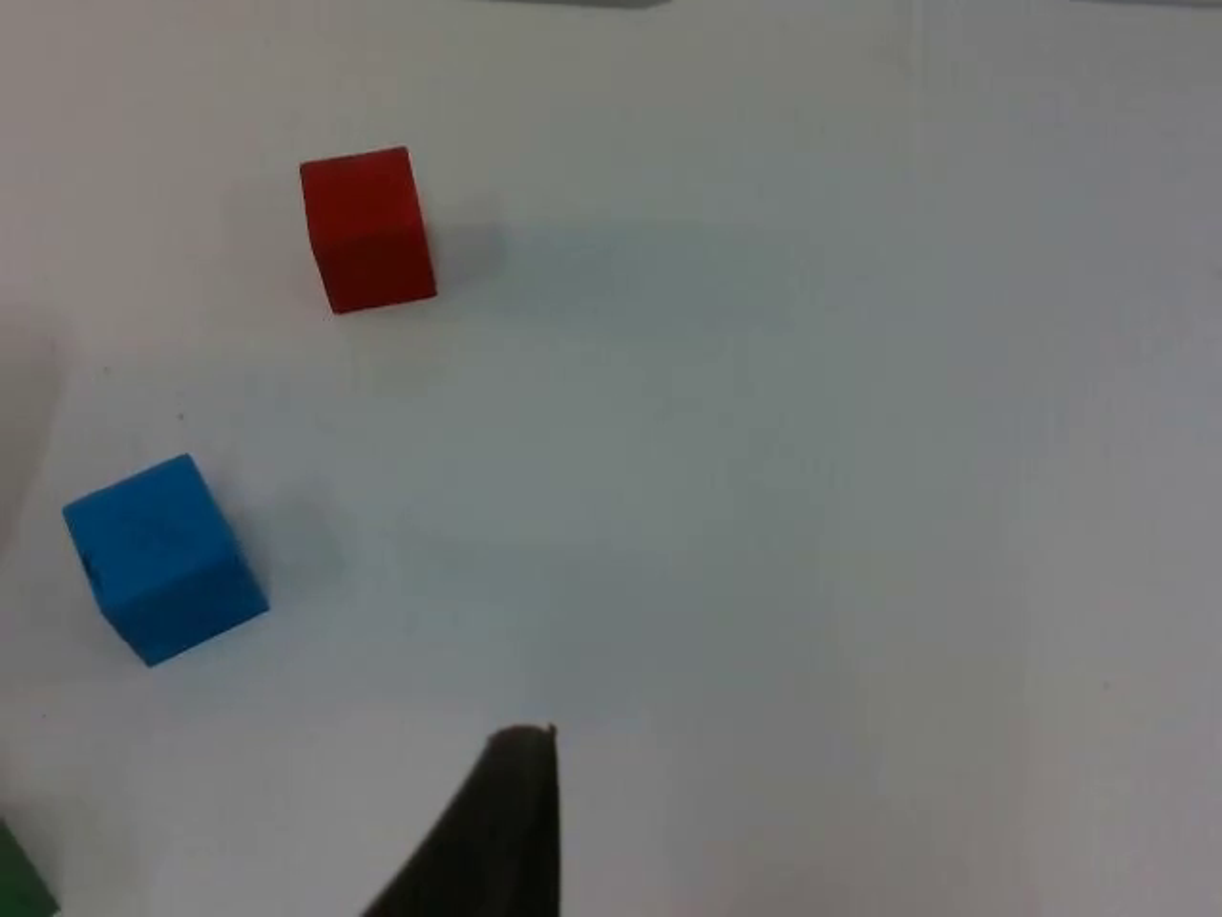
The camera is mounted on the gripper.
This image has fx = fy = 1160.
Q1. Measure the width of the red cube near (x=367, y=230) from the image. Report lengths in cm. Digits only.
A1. 4.8

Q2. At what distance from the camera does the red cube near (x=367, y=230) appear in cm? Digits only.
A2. 49.5

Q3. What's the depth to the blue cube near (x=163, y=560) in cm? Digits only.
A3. 41.1

